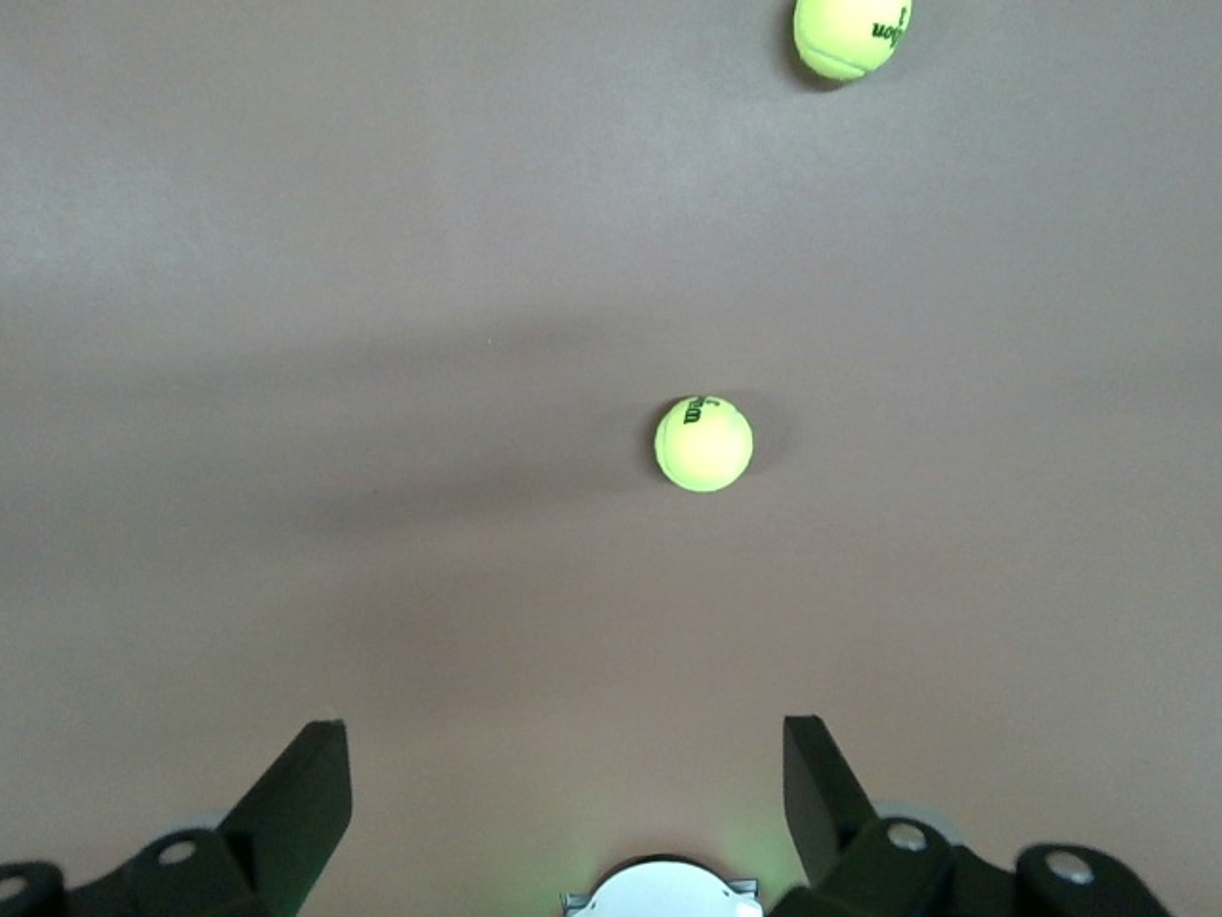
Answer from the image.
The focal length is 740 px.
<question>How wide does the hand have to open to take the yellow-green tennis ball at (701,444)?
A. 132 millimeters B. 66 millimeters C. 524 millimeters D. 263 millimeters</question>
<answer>B.</answer>
